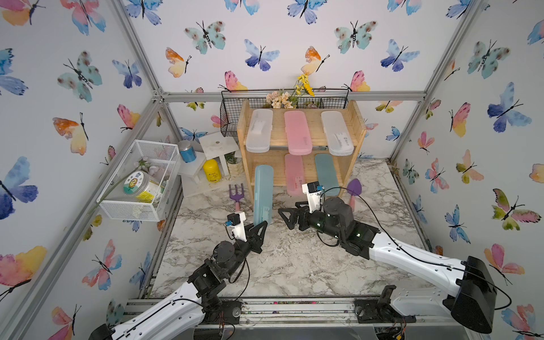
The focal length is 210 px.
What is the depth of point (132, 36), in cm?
76.6
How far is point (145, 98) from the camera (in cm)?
91.1
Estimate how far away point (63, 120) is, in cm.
57.4
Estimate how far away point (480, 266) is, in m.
0.428
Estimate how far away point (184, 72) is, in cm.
89.5
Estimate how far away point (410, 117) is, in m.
1.051
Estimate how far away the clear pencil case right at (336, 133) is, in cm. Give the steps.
Edge pixels: (325, 136), (348, 130)
Real size ≈ 7.8 cm
Size in pixels = √((348 − 325)² + (136 − 130)²) = 24 px
Distance = focal length × real size ÷ size in pixels = 210 × 7.8 ÷ 24 = 68.2 cm
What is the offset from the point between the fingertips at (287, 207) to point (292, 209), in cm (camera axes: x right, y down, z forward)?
1.1, -0.6, -9.6
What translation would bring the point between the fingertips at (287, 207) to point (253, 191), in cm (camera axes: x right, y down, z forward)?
-11.5, -5.2, 0.0
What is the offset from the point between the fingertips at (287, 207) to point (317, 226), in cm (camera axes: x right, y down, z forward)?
8.6, 4.4, -9.7
